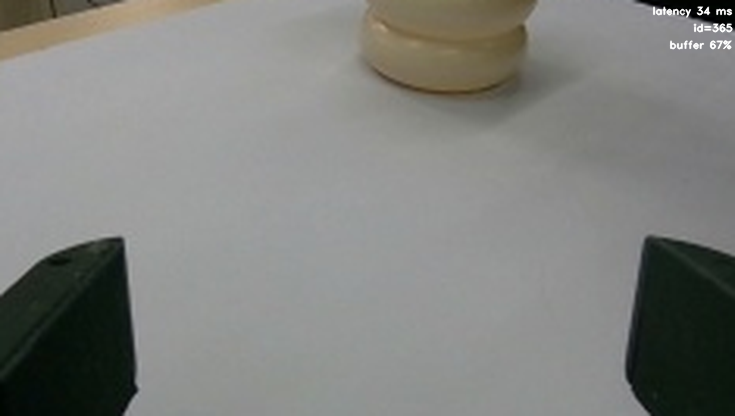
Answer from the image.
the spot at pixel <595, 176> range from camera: 34.9 cm.
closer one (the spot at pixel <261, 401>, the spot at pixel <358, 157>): The spot at pixel <261, 401>.
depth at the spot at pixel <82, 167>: 32.2 cm.
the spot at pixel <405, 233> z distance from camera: 30.1 cm.
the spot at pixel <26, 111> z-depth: 36.2 cm.
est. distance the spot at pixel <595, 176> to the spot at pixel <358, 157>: 12.0 cm.
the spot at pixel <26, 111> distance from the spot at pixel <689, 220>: 34.3 cm.
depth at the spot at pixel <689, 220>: 32.5 cm.
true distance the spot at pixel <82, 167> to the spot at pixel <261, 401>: 16.6 cm.
